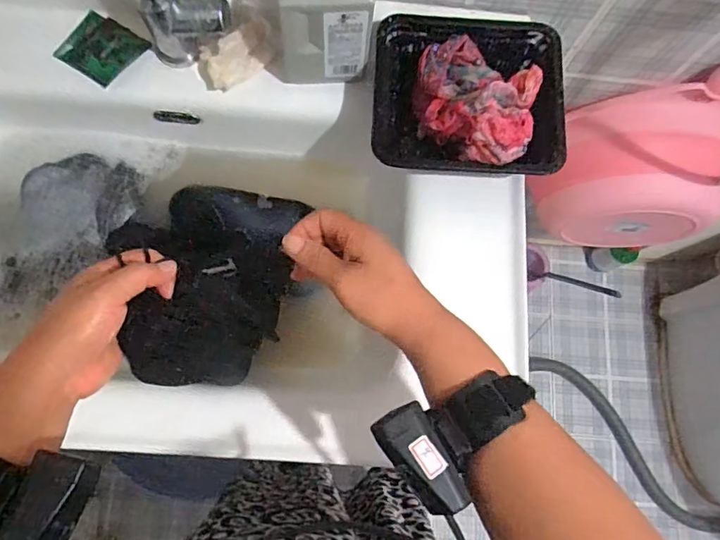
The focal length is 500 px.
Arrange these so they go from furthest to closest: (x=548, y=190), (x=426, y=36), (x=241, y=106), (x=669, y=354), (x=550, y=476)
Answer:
(x=669, y=354), (x=548, y=190), (x=241, y=106), (x=426, y=36), (x=550, y=476)

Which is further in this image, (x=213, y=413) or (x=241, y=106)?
(x=241, y=106)

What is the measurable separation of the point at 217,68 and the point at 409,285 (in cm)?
35.8

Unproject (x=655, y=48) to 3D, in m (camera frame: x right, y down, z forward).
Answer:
(0.363, -0.271, 0.617)

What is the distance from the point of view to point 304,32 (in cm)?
48.9

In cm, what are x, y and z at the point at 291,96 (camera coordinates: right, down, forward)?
(-8.0, -20.3, 58.9)

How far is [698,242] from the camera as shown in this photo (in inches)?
46.97

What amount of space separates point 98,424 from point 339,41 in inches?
16.69

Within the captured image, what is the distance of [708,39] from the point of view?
0.599m

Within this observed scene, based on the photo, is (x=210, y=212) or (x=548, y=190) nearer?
(x=210, y=212)

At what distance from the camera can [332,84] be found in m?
0.569

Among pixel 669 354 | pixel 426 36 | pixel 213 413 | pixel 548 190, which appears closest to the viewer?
pixel 213 413

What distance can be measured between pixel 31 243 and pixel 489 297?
0.534 m

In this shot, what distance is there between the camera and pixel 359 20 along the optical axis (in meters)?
0.470

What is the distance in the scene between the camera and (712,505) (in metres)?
1.216

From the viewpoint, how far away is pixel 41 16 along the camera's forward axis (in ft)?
1.810

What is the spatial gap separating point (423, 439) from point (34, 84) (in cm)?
58.2

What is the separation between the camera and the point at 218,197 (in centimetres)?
62.2

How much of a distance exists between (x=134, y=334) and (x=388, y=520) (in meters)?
0.379

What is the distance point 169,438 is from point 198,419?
0.098 feet

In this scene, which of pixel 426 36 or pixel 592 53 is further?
pixel 592 53

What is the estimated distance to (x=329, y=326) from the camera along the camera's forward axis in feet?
2.001

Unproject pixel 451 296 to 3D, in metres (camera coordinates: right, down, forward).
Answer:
(0.100, 0.029, 0.550)
